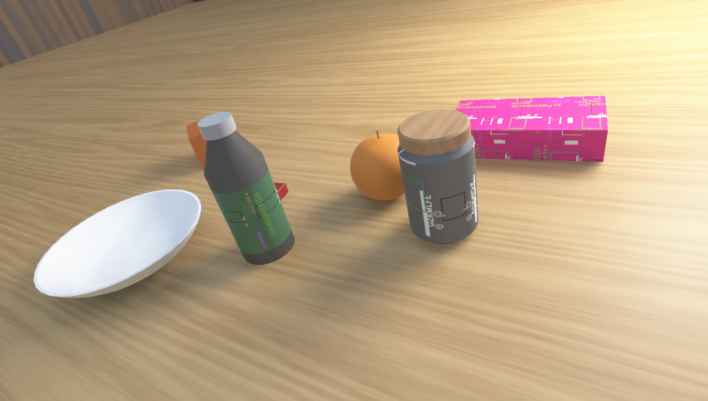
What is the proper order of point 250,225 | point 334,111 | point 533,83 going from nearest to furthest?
point 250,225
point 533,83
point 334,111

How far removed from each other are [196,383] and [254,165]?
0.596 feet

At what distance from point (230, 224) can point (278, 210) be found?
0.047 m

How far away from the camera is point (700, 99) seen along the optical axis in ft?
1.624

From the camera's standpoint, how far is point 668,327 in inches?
10.65

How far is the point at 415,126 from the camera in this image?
1.128 feet

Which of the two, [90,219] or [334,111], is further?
[334,111]

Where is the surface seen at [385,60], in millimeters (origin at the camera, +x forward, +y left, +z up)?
(909, -70, 313)

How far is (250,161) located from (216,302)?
137mm

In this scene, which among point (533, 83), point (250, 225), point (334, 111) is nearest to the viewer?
point (250, 225)

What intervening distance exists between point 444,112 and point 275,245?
0.205 metres

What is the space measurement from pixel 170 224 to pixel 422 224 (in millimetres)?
320

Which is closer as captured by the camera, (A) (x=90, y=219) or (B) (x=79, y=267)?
(B) (x=79, y=267)

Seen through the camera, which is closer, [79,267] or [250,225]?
[250,225]

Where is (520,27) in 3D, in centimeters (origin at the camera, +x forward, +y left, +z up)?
(89.6, -36.8, 38.1)

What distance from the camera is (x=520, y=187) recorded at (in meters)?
0.428

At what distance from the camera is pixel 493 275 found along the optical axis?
1.110 ft

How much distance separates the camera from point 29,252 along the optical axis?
1.751 ft

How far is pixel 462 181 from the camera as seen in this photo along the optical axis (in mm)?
341

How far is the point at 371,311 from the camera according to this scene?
334mm

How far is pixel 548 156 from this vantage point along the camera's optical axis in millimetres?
454

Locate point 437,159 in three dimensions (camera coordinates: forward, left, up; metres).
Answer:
(0.327, -0.067, 0.033)

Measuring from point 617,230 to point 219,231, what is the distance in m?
0.406
